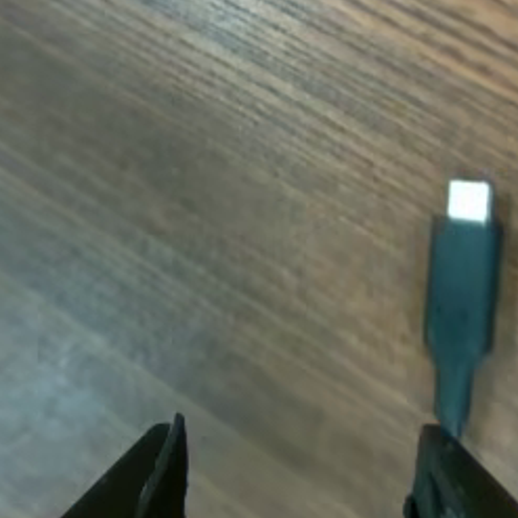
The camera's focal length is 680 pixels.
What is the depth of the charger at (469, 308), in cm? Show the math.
Actual size ≈ 1.2 cm
Opposite edges: (427, 305), (493, 311)
Size in the image = √((493 − 427)² + (311 − 305)²) = 66 px
Depth = focal length × actual size ÷ size in the image = 680 × 1.2 ÷ 66 = 12.4 cm
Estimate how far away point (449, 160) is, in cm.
12.0
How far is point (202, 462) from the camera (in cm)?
13.8
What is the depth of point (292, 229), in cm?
12.9
